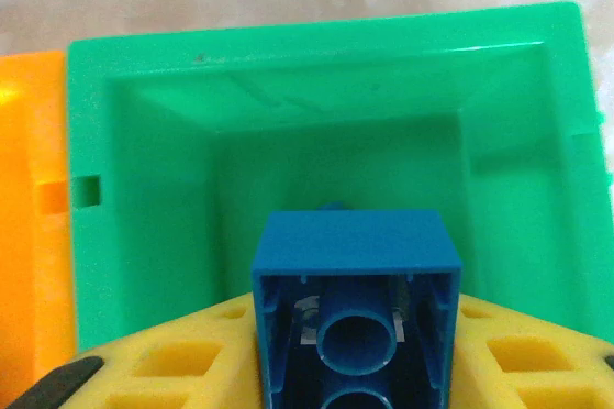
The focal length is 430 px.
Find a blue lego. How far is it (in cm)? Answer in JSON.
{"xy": [357, 287], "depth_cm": 7.4}
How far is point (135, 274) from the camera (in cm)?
10.0
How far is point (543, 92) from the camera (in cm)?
10.3
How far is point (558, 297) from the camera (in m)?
0.105
